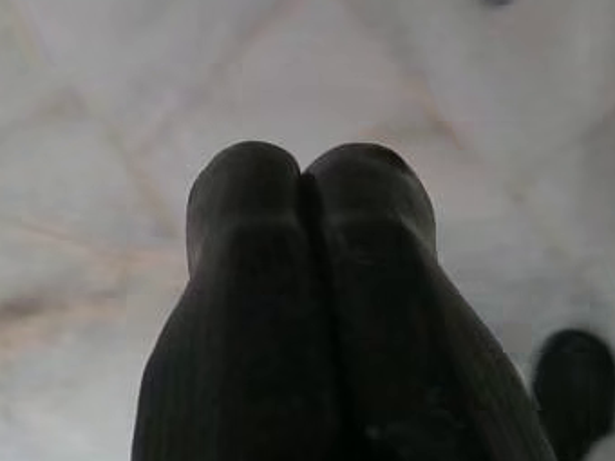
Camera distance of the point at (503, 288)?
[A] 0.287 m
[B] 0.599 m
B
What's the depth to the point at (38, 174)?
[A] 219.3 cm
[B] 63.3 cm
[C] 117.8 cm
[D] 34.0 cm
B
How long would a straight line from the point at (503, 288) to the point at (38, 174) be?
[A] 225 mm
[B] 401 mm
B
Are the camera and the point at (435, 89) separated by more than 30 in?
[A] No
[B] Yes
A
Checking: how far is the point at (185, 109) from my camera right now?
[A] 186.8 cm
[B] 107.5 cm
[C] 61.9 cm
C
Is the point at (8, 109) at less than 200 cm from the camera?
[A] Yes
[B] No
A
